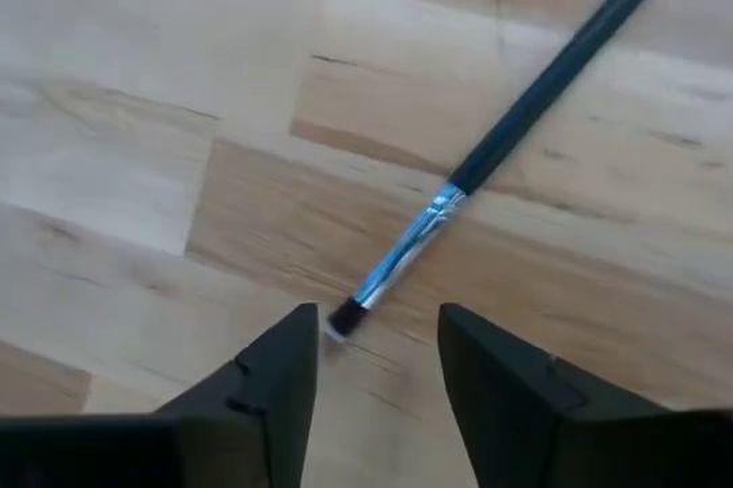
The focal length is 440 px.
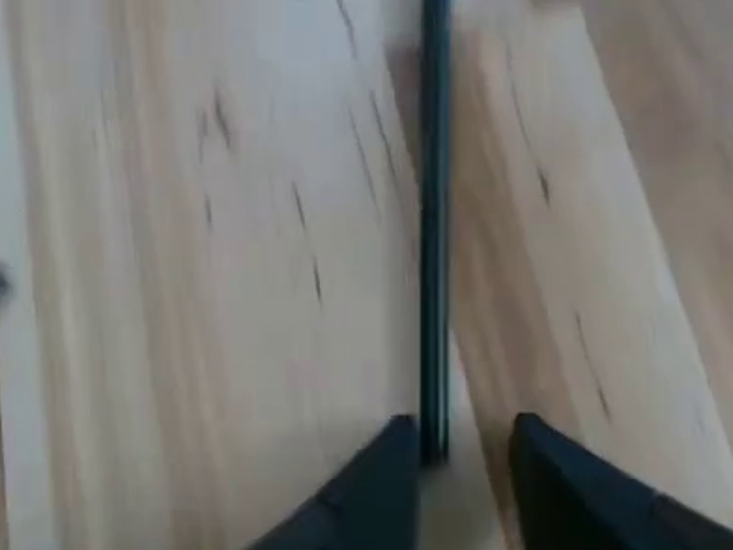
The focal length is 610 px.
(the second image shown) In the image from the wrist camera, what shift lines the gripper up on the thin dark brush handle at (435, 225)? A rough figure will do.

left by 1cm, up by 3cm

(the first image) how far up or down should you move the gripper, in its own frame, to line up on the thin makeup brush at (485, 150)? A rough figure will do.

up by 4cm

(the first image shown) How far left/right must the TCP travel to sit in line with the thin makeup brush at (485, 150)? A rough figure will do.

right by 3cm

